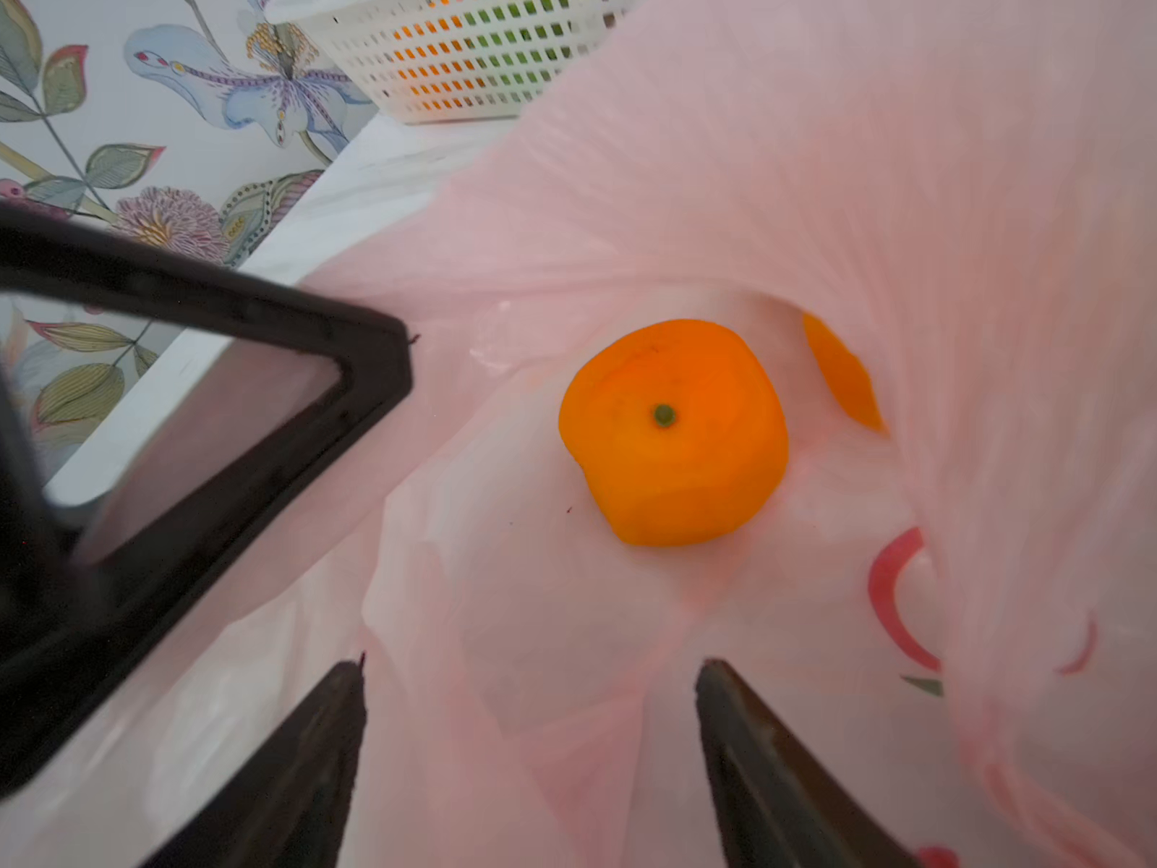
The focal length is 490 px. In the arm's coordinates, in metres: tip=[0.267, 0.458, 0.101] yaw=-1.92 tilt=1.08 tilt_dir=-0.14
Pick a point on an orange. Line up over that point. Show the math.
Orange: at (670, 420)
Spot straight below the gripper: (622, 721)
Offset right in the image: about 0.033 m
Offset up in the image: about 0.076 m
Image right, in the arm's axes = (cos(yaw), sin(yaw)) = (cos(-1.92), sin(-1.92)) = (-0.342, -0.940)
Image up, in the arm's axes = (-sin(yaw), cos(yaw)) = (0.940, -0.342)
Move = offset right * image right + offset up * image up = 0.033 * (-0.342, -0.940) + 0.076 * (0.940, -0.342) = (0.060, -0.057) m
Goal = tip + move = (0.267, 0.458) + (0.060, -0.057) = (0.327, 0.401) m
Length of the move = sqrt(0.060^2 + (-0.057)^2) = 0.083 m
Lined up before the move (within 0.02 m)? 0.083 >= 0.02, so no
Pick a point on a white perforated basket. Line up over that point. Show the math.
White perforated basket: at (439, 58)
Spot straight below the gripper: (622, 721)
Offset right in the image: about -0.074 m
Offset up in the image: about 0.355 m
Image right, in the arm's axes = (cos(yaw), sin(yaw)) = (cos(-1.92), sin(-1.92)) = (-0.342, -0.940)
Image up, in the arm's axes = (-sin(yaw), cos(yaw)) = (0.940, -0.342)
Move = offset right * image right + offset up * image up = -0.074 * (-0.342, -0.940) + 0.355 * (0.940, -0.342) = (0.359, -0.052) m
Goal = tip + move = (0.267, 0.458) + (0.359, -0.052) = (0.626, 0.406) m
Length of the move = sqrt(0.359^2 + (-0.052)^2) = 0.363 m
Lined up before the move (within 0.02 m)? 0.363 >= 0.02, so no
